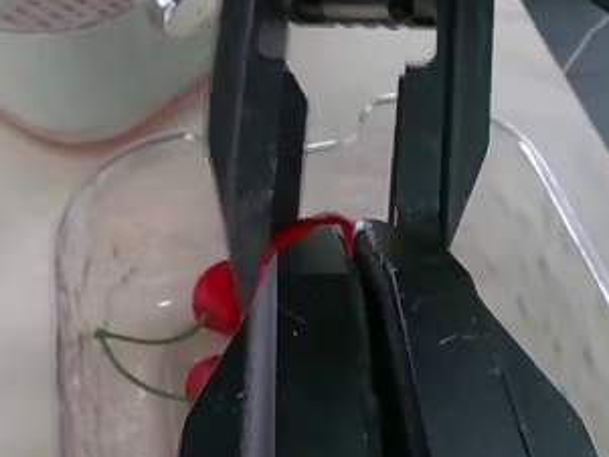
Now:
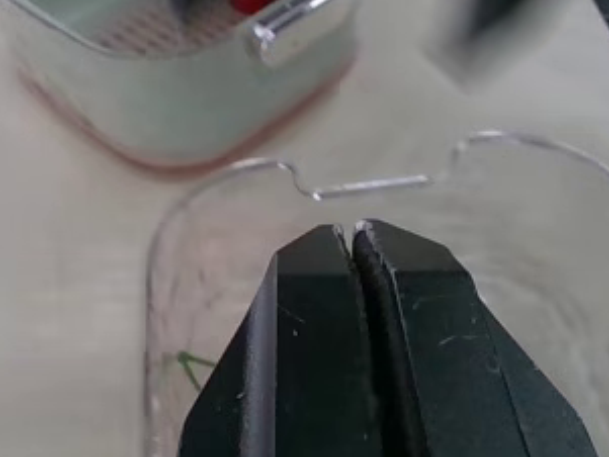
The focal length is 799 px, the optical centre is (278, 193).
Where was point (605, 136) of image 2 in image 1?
[508, 93]
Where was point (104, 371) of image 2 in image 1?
[18, 353]
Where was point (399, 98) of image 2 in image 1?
[307, 63]
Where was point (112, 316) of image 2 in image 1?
[24, 297]
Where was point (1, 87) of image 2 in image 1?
out of view
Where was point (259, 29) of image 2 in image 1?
out of view
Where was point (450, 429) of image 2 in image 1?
on the gripper
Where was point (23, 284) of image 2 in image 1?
out of view
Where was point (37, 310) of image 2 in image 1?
out of view
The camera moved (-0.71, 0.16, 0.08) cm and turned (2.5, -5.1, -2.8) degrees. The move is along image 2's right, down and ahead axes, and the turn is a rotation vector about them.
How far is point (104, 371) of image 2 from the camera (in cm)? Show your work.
Same point in image 1: (18, 353)
Lens distortion: small
Corrected for the turn = (18, 353) rotated by (-2.5, 5.1, 2.8) degrees = (84, 374)
Parallax in x = 84 - 104 = -20 px
Pixels from centre = 84 - 278 = -194 px
Depth = (focal length · move right - pixels from centre · move ahead) / parallax = (799 · (-0.71) - (-194) · 0.08) / (-20) = (-567.29 - (-15.52)) / (-20) = -551.77 / (-20) = 27.6 cm
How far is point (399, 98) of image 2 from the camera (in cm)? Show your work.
Same point in image 1: (307, 63)
Lens distortion: small
Corrected for the turn = (307, 63) rotated by (-2.5, 5.1, 2.8) degrees = (384, 101)
Parallax in x = 384 - 399 = -15 px
Pixels from centre = 384 - 278 = 106 px
Depth = (focal length · move right - pixels from centre · move ahead) / parallax = (799 · (-0.71) - 106 · 0.08) / (-15) = (-567.29 - 8.48) / (-15) = -575.77 / (-15) = 38.4 cm
